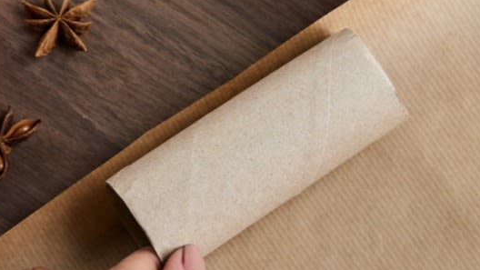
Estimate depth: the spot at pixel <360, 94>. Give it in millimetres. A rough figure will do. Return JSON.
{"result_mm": 558}

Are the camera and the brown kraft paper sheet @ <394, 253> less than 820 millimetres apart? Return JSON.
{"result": true}

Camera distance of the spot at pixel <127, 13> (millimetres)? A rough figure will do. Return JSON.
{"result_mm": 588}

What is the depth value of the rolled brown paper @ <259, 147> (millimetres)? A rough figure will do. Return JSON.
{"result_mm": 554}

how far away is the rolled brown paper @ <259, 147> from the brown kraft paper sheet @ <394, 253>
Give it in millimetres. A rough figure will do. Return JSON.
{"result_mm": 67}

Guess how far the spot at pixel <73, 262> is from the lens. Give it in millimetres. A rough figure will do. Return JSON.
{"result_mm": 569}

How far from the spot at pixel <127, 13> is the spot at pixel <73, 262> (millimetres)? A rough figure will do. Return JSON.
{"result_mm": 90}

